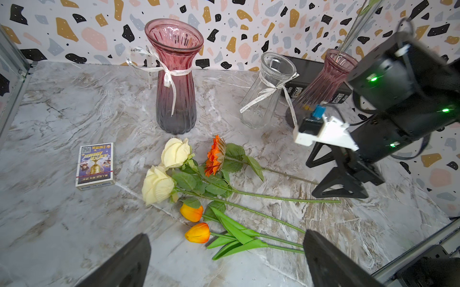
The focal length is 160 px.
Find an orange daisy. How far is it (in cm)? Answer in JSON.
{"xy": [215, 155], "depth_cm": 34.3}
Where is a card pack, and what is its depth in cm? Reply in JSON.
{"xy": [96, 163], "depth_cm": 32.7}
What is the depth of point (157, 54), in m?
0.28
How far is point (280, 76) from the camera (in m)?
0.38
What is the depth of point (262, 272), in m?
0.31
